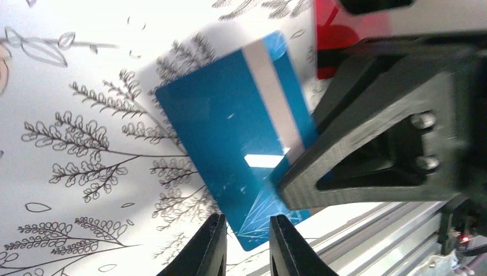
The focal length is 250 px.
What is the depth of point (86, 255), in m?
0.097
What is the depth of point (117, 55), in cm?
9.2
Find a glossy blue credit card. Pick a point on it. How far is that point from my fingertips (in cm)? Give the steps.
Where the fingertips would meet: at (249, 227), depth ≈ 9.5 cm
Glossy blue credit card: at (240, 144), depth ≈ 10.3 cm
Ahead = object depth − fingertip depth = 10.3 − 9.5 = 0.8 cm
Right of the fingertips ≈ -0.3 cm
Down from the fingertips ≈ -3.2 cm
Total distance = √(ahead² + right² + down²) = √(0.8² + (-0.3)² + (-3.2)²) = 3.3 cm
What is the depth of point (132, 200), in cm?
10.4
